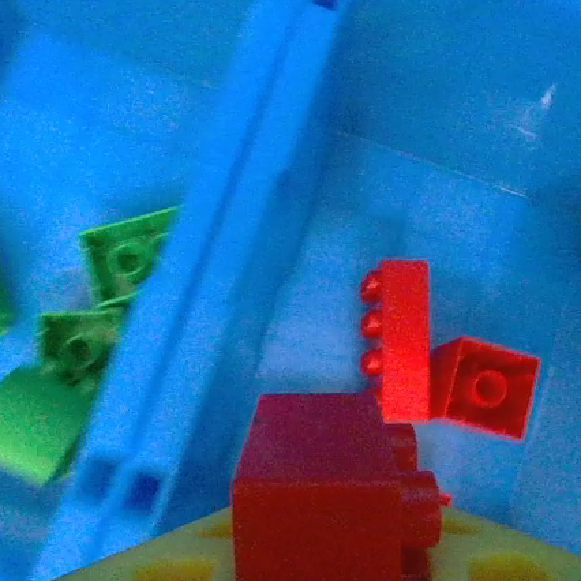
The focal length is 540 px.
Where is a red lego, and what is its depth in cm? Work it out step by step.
Position in the image: (482, 381)
Endpoints: (431, 372), (533, 399)
Span in the image = sqrt((533 - 431)**2 + (399 - 372)**2) = 106 px
Real span ~ 3.9 cm
Depth = focal length * real span / span in the image = 540 * 3.9 / 106 = 19.9 cm
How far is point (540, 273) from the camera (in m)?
0.247
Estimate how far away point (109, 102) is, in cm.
24.1
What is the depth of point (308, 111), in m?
0.137
